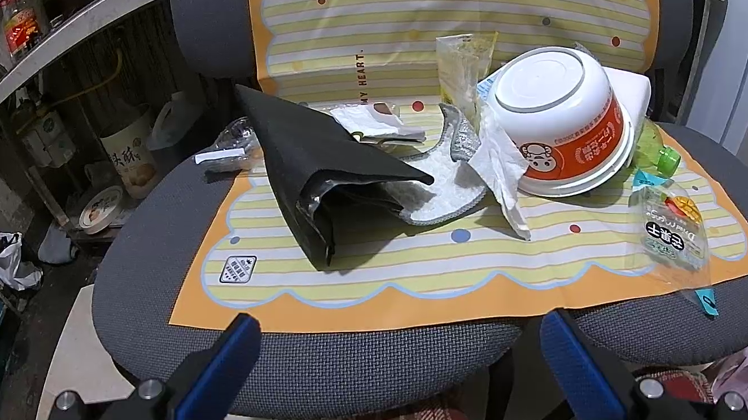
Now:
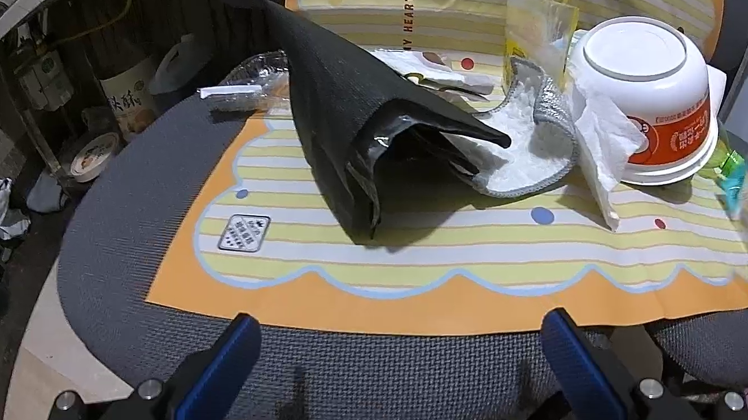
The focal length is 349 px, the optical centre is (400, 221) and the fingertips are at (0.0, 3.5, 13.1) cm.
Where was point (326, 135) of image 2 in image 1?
[283, 195]
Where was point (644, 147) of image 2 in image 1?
[552, 166]
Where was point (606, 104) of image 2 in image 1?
[502, 138]
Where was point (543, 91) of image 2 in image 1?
[457, 133]
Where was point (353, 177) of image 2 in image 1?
[307, 224]
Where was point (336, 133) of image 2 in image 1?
[288, 193]
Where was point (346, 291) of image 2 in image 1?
[309, 305]
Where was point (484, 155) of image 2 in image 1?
[417, 192]
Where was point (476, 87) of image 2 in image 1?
[410, 135]
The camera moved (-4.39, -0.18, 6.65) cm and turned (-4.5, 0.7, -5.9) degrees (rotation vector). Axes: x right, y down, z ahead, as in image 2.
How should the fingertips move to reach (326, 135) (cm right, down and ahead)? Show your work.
Same point in image 1: (283, 195)
Lens distortion: too large to triangulate
Estimated depth: about 16.1 cm
Right of the camera: about -3.5 cm
Down from the camera: about -4.1 cm
From the fingertips = (right, down, depth) - fingertips = (-3.5, -4.1, 16.1) - (0.0, 3.5, 13.1) = (-3.5, -7.6, 3.0) cm
If I closed now, would that point be between the fingertips? no
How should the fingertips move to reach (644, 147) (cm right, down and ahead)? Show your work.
Same point in image 1: (552, 166)
Lens distortion: too large to triangulate
Estimated depth: about 19.7 cm
Right of the camera: about 17.2 cm
Down from the camera: about -5.2 cm
From the fingertips = (right, down, depth) - fingertips = (17.2, -5.2, 19.7) - (0.0, 3.5, 13.1) = (17.2, -8.7, 6.6) cm
If I closed now, would that point be between the fingertips? no
